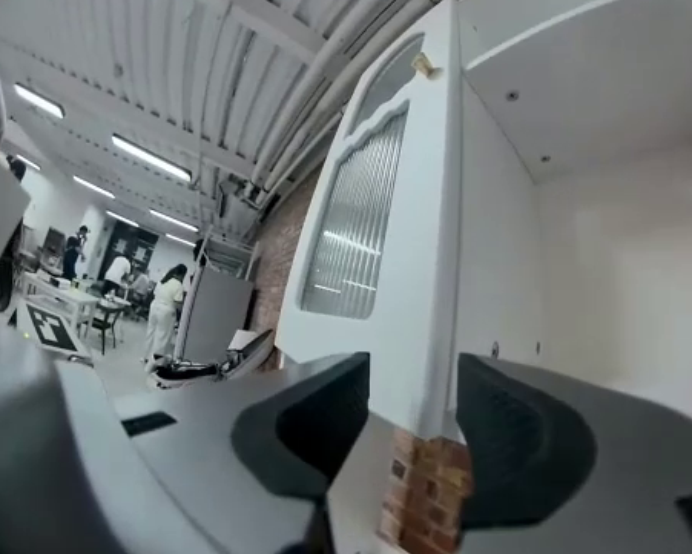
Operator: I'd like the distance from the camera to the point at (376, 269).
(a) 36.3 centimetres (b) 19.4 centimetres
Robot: b
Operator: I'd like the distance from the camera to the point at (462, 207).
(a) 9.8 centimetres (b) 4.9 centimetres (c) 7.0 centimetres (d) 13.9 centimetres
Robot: d
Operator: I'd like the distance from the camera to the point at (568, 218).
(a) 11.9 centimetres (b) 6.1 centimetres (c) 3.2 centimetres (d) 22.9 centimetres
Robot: d
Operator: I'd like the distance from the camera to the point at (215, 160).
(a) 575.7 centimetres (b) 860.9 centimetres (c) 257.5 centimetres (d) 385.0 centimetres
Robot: c
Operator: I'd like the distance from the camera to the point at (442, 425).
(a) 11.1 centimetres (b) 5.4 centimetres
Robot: a
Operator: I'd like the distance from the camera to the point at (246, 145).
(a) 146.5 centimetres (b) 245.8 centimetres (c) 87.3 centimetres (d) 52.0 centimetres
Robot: b
